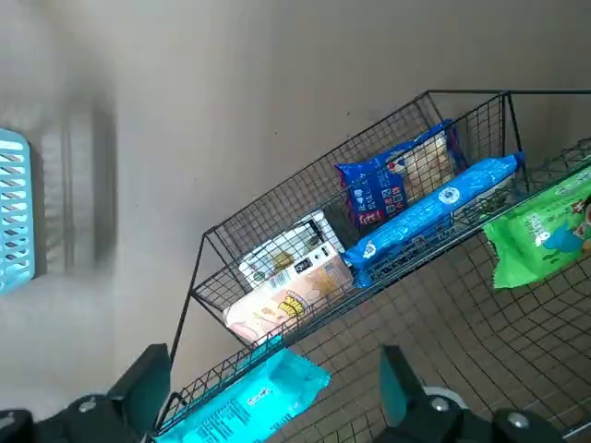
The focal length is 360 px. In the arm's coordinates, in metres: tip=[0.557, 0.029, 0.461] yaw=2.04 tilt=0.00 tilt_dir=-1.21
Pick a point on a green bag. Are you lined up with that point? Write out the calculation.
Green bag: pixel (546, 230)
Spot straight below the gripper: (293, 228)
Error right in the image: about 0.159 m
Error up in the image: about 0.042 m
Image right, in the arm's axes = (cos(yaw), sin(yaw)) = (cos(2.04), sin(2.04)) = (-0.452, 0.892)
Image up, in the arm's axes = (-sin(yaw), cos(yaw)) = (-0.892, -0.452)
Move = error right * image right + error up * image up = 0.159 * (-0.452, 0.892) + 0.042 * (-0.892, -0.452) = (-0.109, 0.123) m
New position = tip + move = (0.557, 0.029) + (-0.109, 0.123) = (0.448, 0.152) m
Distance to move = sqrt((-0.109)^2 + 0.123^2) = 0.164 m
Lined up (within 0.02 m)? 0.164 >= 0.02, so no
